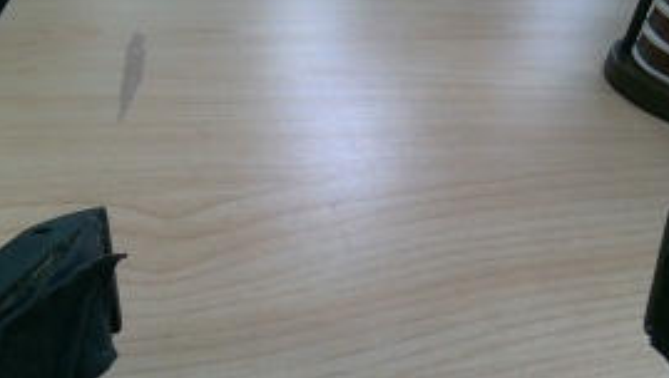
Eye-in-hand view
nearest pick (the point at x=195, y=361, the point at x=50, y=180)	point at x=195, y=361
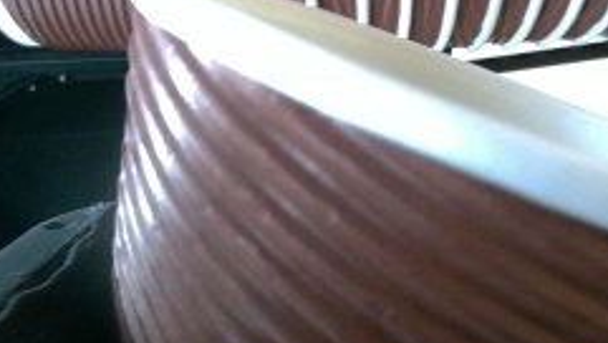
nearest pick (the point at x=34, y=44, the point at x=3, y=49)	point at x=34, y=44
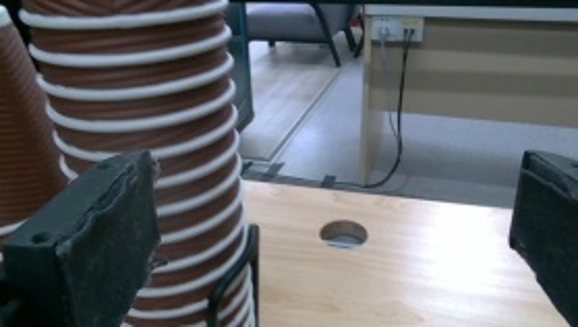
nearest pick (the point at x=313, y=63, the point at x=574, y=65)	point at x=574, y=65
